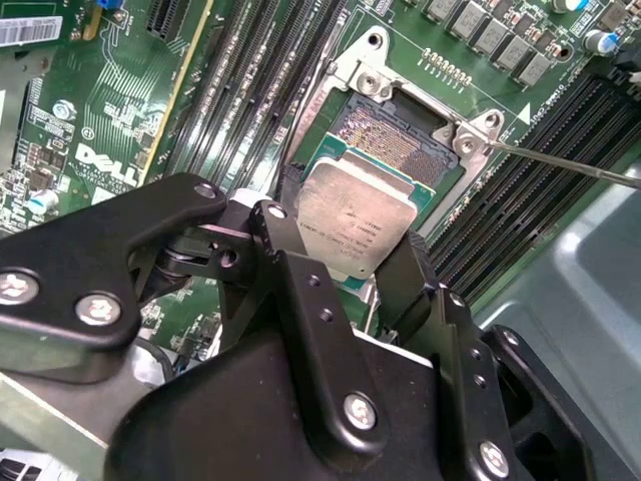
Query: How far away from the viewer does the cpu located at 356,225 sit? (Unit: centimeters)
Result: 14.6 centimeters
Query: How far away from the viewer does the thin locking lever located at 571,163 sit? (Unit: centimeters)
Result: 11.7 centimeters
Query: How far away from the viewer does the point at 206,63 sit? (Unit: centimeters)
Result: 14.5 centimeters
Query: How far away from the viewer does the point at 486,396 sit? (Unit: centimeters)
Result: 8.4 centimeters
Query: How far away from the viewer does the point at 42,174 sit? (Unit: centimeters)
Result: 16.7 centimeters
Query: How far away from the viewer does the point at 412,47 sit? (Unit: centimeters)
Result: 14.3 centimeters
